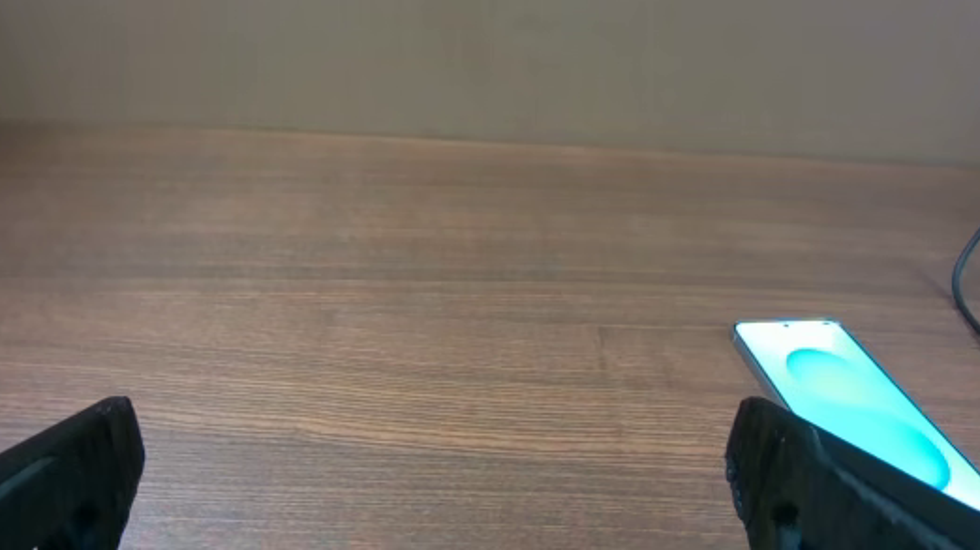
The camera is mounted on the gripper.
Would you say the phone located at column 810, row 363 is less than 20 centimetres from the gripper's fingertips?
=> Nope.
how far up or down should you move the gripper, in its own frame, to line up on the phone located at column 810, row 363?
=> 15.7 centimetres down.
